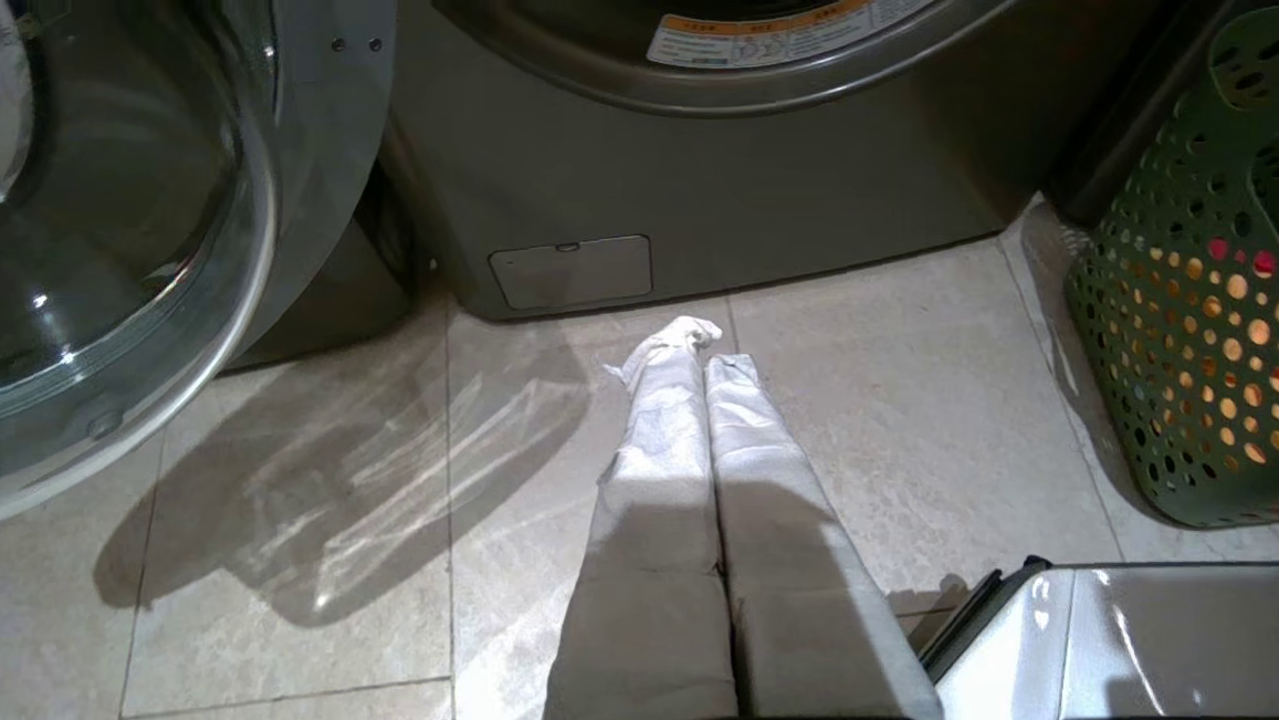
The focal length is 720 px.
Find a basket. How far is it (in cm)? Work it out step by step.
Position in the image: (1198, 365)
Edge pixels: (1202, 77), (1202, 527)
Size in pixels = 527 - 77 = 450 px
Real size: about 38.7 cm
Distance from the camera = focal length * real size / size in pixels = 720 * 38.7 / 450 = 61.9 cm
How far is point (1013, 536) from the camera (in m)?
0.70
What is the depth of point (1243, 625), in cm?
43.9
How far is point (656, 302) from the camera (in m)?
0.82
